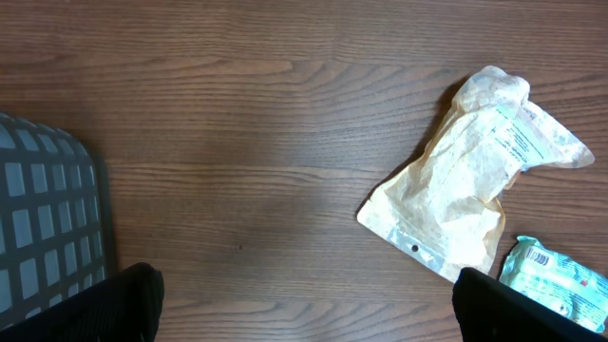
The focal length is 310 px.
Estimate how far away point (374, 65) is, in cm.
36.1
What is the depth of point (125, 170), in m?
0.36
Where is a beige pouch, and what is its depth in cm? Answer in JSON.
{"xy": [433, 212], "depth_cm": 33.1}
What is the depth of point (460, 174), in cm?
32.6
